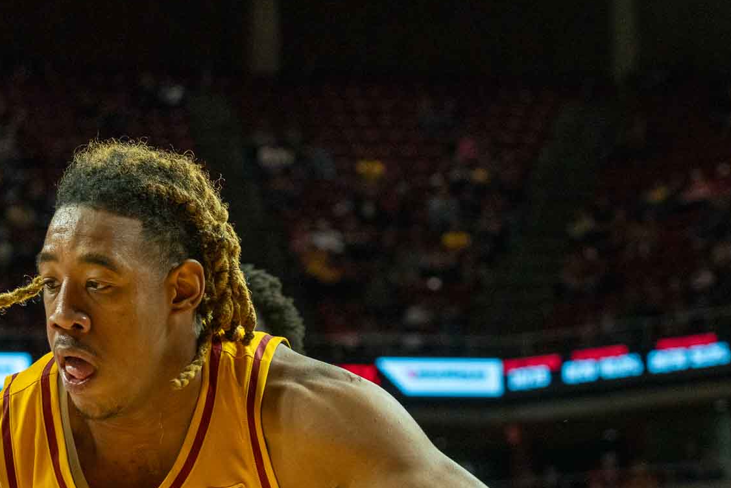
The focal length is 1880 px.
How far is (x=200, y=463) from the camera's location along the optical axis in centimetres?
348

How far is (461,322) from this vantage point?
26.3m

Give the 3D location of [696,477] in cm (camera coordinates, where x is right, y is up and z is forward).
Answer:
(429, -302, 2420)

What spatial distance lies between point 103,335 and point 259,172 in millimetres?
24837

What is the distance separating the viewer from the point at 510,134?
30119 millimetres

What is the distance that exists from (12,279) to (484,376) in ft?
21.0

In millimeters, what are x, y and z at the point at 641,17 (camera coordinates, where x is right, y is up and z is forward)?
(4721, 3871, 32081)

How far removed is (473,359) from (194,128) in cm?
641

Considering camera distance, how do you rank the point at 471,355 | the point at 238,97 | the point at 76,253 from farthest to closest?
the point at 238,97
the point at 471,355
the point at 76,253

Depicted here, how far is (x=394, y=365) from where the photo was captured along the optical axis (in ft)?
80.7

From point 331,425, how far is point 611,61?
29.3 m

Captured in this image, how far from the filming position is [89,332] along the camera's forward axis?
3.45 meters

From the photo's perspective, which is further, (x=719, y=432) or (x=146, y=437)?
(x=719, y=432)

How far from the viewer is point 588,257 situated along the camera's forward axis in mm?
27043

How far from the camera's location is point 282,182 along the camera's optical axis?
91.2ft

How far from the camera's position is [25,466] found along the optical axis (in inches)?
141

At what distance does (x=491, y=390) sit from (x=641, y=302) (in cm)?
238

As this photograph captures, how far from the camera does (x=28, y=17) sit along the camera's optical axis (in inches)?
1219

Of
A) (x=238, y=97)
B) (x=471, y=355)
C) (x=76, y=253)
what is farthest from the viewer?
(x=238, y=97)

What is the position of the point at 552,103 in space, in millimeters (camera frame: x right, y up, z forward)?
(3097, 2326, 31120)

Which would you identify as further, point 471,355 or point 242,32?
point 242,32

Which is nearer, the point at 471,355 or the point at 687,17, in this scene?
the point at 471,355

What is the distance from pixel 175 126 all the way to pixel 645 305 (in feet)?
26.0
